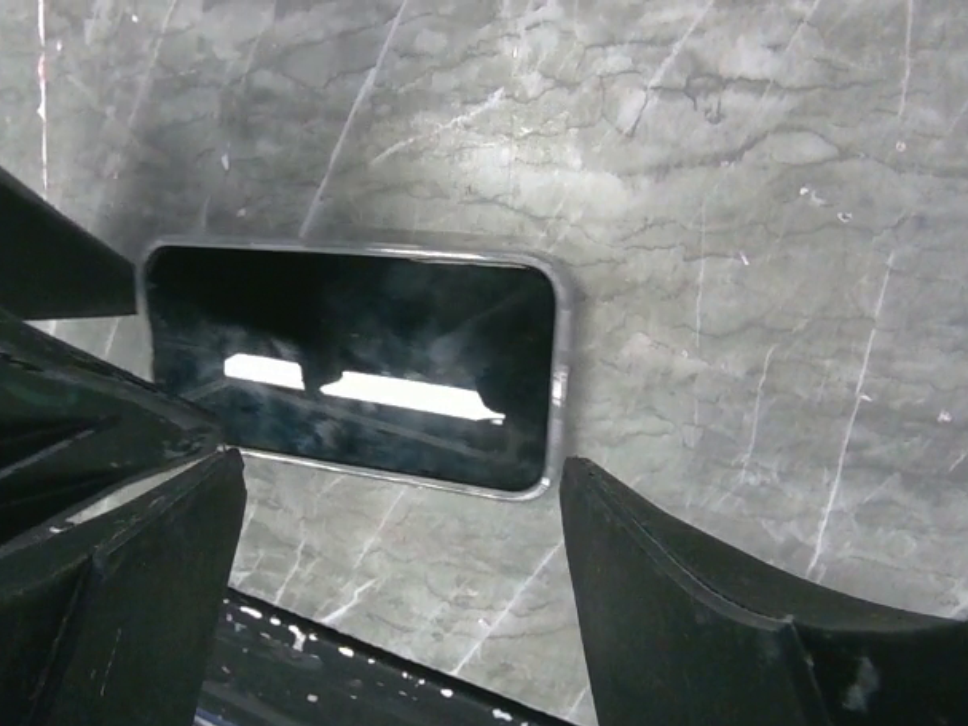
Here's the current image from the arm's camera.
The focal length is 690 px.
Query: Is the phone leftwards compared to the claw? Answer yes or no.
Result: yes
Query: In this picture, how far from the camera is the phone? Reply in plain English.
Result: In camera coordinates, the phone has a depth of 22.8 cm.
